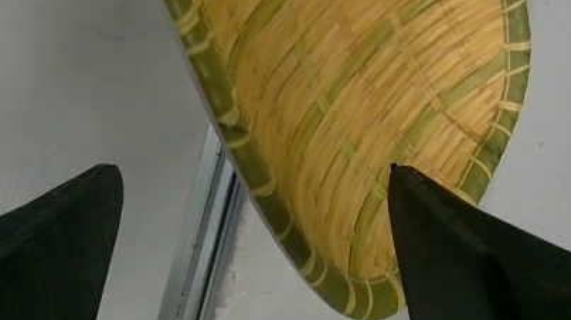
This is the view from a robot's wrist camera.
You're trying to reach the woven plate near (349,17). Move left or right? Confirmed: right.
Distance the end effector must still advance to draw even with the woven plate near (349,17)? Looks like 7.4 cm.
